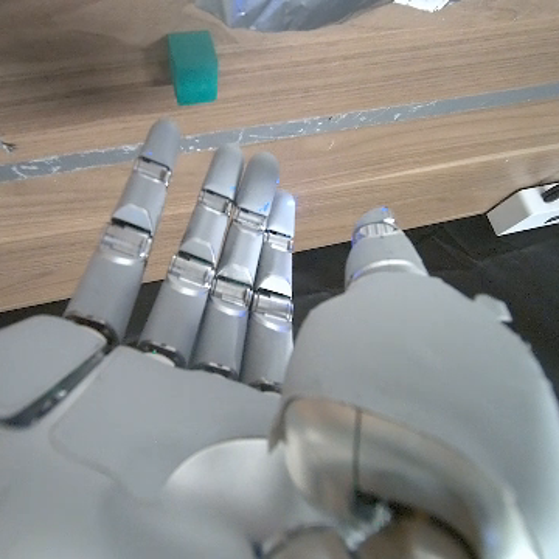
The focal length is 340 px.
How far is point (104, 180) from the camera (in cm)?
30.2
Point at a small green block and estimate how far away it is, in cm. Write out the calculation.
Location: (190, 67)
Endpoints: (172, 69), (218, 65)
Size in pixels = sqrt((218 - 172)**2 + (69 - 65)**2) = 46 px
Real size ~ 2.7 cm
Distance = focal length * real size / size in pixels = 340 * 2.7 / 46 = 20.0 cm
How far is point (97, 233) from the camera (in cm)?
37.1
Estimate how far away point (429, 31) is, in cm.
24.8
